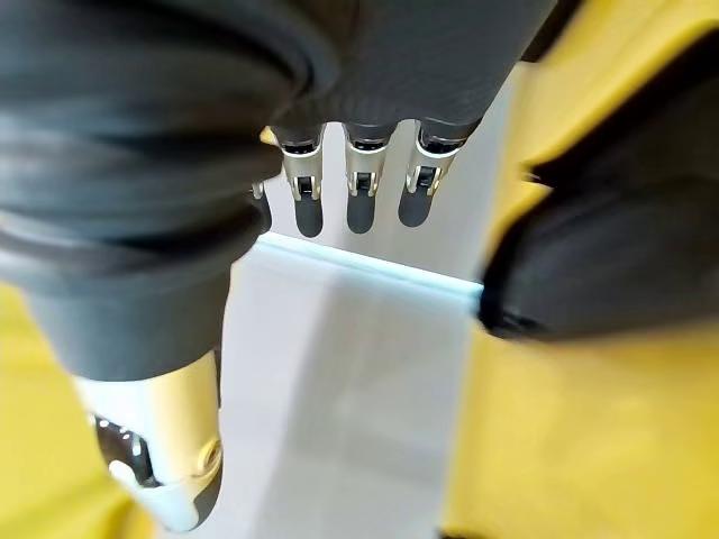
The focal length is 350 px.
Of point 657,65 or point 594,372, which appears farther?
point 594,372

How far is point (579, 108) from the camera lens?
23.4cm

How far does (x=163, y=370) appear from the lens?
0.238 feet

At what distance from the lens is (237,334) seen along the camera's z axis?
722 millimetres

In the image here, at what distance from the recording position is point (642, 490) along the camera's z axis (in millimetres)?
223

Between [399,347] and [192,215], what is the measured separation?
677mm

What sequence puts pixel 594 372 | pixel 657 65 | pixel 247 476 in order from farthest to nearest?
pixel 247 476, pixel 594 372, pixel 657 65

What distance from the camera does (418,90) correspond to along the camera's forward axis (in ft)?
0.256

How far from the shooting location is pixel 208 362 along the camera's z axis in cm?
7.9

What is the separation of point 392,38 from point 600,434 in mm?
292

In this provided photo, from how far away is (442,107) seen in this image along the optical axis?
8.5cm

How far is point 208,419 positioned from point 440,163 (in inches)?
4.51

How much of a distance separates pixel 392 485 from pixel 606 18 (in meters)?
0.679

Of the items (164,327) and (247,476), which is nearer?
(164,327)

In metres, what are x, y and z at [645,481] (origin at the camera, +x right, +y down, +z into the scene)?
(0.191, 0.123, 0.222)

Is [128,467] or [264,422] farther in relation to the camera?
[264,422]

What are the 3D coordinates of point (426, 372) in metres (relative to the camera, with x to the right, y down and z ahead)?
(0.165, 0.168, 0.696)

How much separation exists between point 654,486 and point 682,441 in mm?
35

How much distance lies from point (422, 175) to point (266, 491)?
0.668m

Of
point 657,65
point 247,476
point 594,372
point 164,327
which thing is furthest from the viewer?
point 247,476

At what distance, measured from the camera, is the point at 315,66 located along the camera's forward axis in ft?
0.201

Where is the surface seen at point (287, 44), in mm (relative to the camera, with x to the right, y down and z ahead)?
(-9, -38, 56)

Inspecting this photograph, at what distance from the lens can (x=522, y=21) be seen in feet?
0.213
